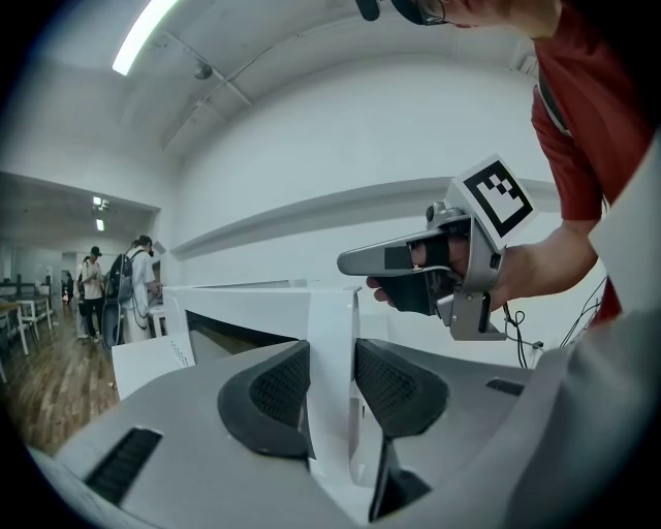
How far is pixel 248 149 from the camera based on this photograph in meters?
1.13

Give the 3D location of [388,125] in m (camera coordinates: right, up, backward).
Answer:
(0.357, 0.863, -0.756)

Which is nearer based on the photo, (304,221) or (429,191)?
(429,191)

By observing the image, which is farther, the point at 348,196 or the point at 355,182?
the point at 348,196

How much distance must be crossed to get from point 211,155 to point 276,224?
1431 mm

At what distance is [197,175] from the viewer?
1.44 meters

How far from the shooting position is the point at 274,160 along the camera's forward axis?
1.01 metres

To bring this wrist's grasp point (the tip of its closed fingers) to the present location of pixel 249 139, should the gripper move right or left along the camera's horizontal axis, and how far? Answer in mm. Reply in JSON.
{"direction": "left", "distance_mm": 783}

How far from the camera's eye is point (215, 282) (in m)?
1.40

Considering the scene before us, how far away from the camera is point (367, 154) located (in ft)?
2.60

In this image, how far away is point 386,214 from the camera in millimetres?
901

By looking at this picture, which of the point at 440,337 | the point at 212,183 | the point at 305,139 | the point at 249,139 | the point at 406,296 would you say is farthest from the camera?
the point at 212,183

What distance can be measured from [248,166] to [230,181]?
0.23m

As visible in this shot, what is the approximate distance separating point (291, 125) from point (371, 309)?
1.50 m

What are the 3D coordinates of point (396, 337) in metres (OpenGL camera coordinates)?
(0.387, -0.446, -0.851)

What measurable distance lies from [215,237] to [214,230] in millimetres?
221

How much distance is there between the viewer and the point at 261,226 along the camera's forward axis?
120.4 cm

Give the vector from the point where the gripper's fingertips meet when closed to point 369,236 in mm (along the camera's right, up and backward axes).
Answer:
(221, 220, -821)

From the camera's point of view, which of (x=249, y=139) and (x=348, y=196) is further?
(x=249, y=139)

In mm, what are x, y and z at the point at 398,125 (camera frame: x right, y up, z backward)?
(411, 856, -738)

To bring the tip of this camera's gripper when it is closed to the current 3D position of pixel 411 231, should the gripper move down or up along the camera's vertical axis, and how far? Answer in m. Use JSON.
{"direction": "up", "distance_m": 0.238}

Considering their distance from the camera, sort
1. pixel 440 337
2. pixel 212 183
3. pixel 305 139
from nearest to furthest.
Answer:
pixel 440 337, pixel 305 139, pixel 212 183

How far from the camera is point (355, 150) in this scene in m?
0.82

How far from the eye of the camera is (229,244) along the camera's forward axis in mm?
1335

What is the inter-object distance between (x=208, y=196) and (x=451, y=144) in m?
2.06

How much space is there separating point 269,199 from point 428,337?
4.425 feet

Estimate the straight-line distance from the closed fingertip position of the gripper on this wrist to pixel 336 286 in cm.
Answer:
87.3
